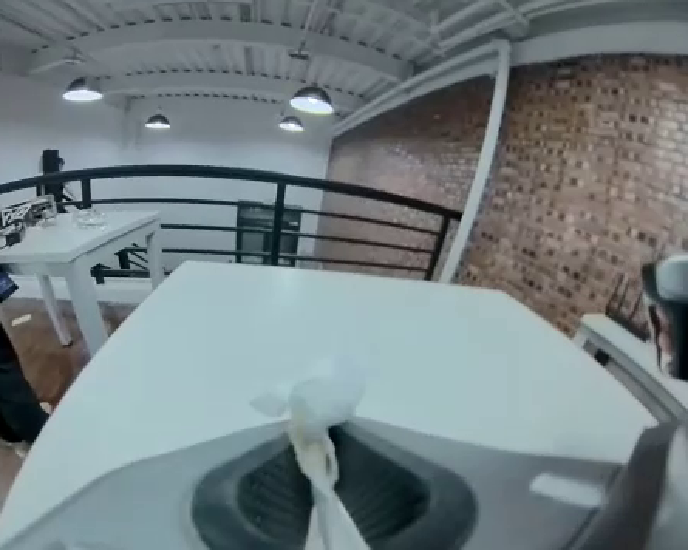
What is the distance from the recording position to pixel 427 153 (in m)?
2.470

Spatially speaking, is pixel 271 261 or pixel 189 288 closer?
pixel 189 288

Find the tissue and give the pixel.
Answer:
[319,414]

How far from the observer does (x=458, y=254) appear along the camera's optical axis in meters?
1.887

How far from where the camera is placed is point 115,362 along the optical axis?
0.149 meters

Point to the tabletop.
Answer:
[430,359]

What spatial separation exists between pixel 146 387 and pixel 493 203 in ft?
7.035

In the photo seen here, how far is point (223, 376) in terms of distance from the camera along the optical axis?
17.9 centimetres

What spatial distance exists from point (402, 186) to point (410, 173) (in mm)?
190

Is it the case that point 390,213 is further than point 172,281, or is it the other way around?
point 390,213

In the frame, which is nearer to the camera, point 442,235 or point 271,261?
point 271,261

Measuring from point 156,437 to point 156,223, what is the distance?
3.195 ft

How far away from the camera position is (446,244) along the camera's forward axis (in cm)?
217.1

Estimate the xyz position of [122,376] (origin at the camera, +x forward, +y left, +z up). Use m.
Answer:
(0.140, 0.197, -0.087)

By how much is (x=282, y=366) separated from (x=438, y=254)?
2.104 m

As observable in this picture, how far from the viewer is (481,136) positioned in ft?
5.911

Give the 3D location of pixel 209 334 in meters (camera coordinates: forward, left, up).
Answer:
(0.227, 0.150, -0.065)

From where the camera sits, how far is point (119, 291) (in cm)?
123.1

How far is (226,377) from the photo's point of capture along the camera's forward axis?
17.9 centimetres
